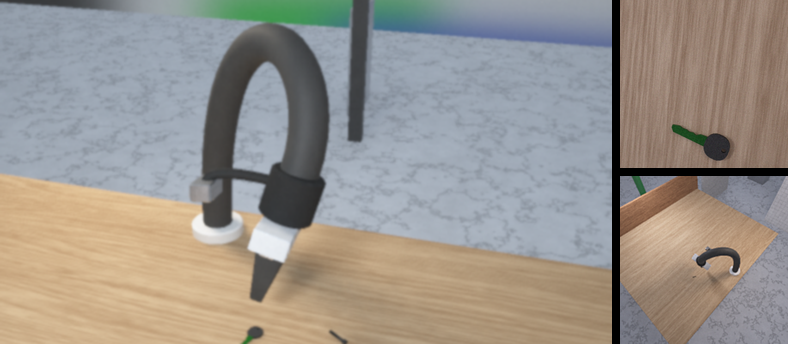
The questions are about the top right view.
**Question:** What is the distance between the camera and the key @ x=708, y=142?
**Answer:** Roughly 19.5 centimeters

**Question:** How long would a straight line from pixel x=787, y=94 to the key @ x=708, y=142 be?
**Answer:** Roughly 7.8 centimeters

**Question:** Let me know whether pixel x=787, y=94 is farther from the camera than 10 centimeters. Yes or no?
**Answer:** Yes

